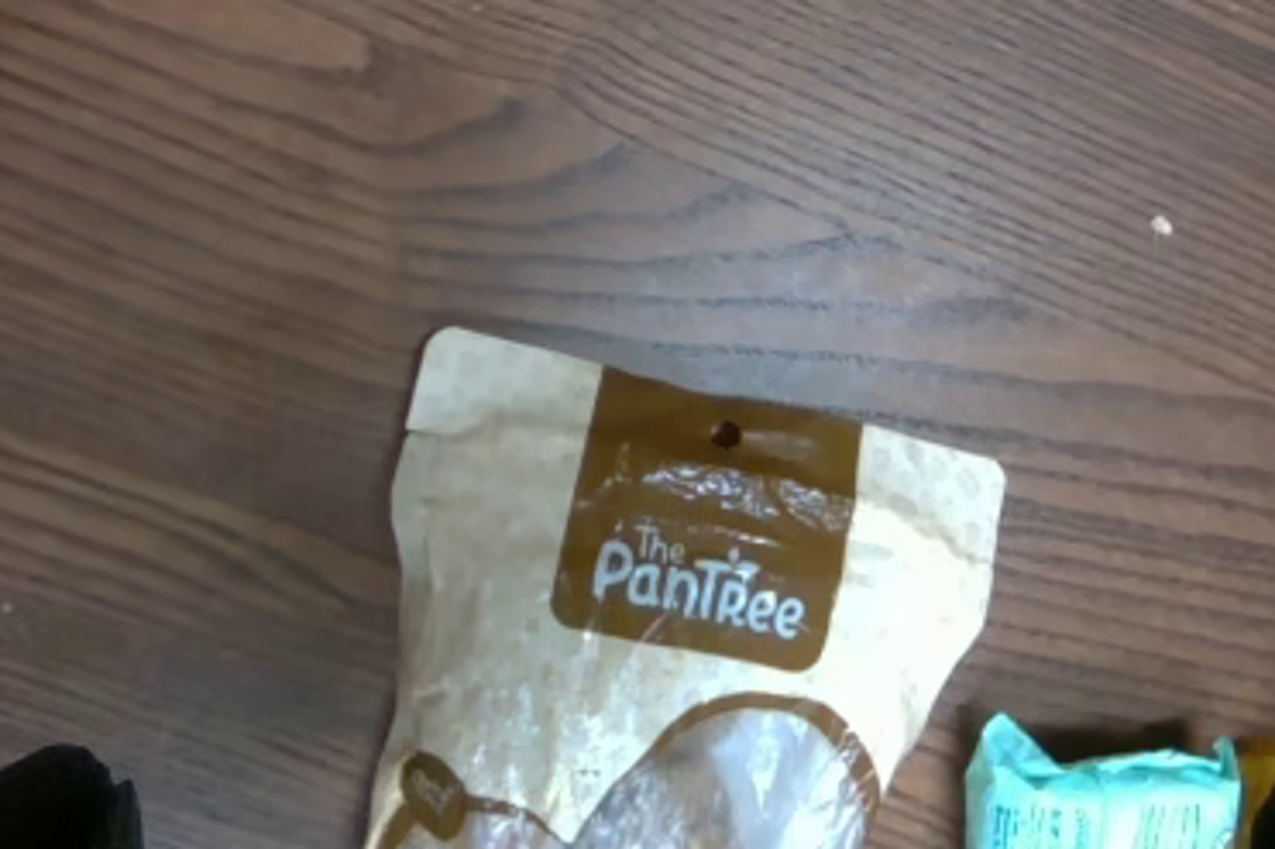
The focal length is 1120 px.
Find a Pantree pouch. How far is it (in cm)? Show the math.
Pixel: (699, 561)
Edge pixels: (401, 688), (884, 779)
Apparent size = √((884 - 401)² + (779 - 688)²) = 491 px
True size ≈ 12.6 cm
Depth = focal length × true size / apparent size = 1120 × 12.6 / 491 = 28.7 cm
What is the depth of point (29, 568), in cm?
27.8
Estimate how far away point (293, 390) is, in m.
0.28
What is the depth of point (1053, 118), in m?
0.30
